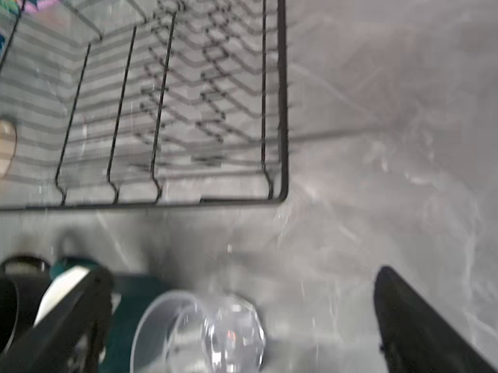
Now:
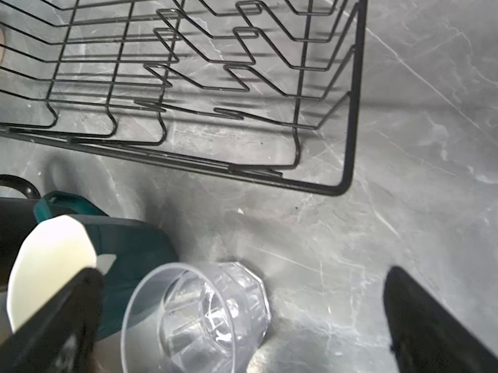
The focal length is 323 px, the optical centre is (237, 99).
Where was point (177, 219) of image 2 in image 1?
[177, 268]
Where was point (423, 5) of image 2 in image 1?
[350, 50]
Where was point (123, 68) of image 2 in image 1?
[119, 142]
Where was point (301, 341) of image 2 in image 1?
[294, 358]
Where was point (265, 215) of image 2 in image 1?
[250, 248]
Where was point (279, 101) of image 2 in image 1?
[251, 147]
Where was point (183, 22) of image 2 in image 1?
[165, 95]
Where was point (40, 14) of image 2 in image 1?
[47, 106]
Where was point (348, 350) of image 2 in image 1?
[334, 357]
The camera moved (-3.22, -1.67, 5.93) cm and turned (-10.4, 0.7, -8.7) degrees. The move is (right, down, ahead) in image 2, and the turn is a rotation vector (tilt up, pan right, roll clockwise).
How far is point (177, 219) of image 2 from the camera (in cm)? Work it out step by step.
Same point in image 1: (177, 268)
Lens distortion: small, but non-square pixels can throw off triangulation
Depth by eye ~ 32.0 cm
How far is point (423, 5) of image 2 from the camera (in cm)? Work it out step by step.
Same point in image 1: (350, 50)
Lens distortion: small, but non-square pixels can throw off triangulation
Depth by eye ~ 28.2 cm
